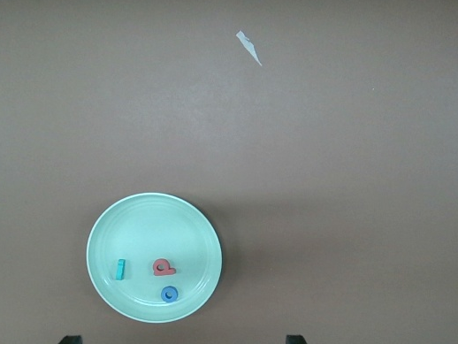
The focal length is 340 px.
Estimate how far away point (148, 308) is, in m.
0.525
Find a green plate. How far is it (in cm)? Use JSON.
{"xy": [146, 227], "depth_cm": 51.2}
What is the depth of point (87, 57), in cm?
47.6
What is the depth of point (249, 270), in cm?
52.6
